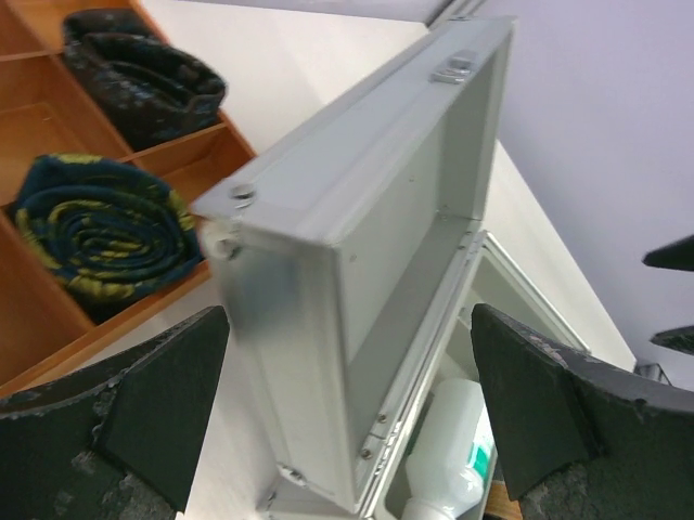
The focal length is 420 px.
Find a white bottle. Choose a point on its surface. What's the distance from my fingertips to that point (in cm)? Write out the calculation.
Where the fingertips would meet: at (346, 313), depth ≈ 14.9 cm
White bottle: at (447, 466), depth ≈ 23.9 cm
Forward = object depth - fingertip depth = 23.9 - 14.9 = 9.0 cm
Right of the fingertips ≈ 5.6 cm
Down from the fingertips ≈ 9.9 cm
Total distance = √(forward² + right² + down²) = √(9.0² + 5.6² + 9.9²) = 14.5 cm
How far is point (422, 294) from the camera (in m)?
0.292
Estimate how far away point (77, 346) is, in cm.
21.5
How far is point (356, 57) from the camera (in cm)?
57.1
